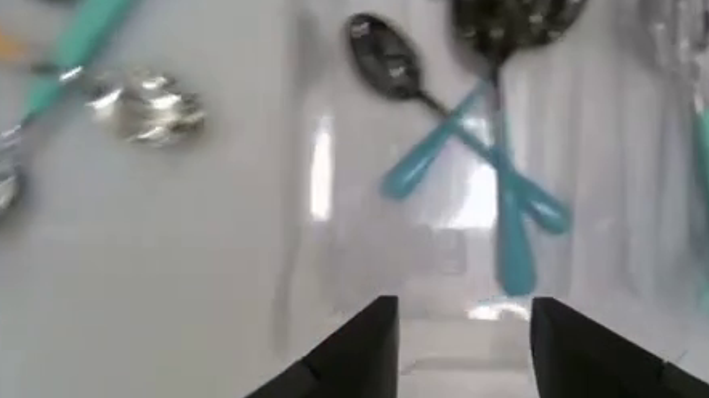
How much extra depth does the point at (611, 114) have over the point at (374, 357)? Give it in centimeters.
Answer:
Depth difference is 23.8 centimetres.
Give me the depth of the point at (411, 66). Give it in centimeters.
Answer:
30.4 centimetres.
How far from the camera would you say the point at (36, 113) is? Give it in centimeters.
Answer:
The point at (36, 113) sits about 32.1 centimetres away.
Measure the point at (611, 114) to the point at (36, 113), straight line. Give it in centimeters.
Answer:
It comes to 34.1 centimetres.
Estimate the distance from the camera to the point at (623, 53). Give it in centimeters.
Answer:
Estimated at 31.4 centimetres.
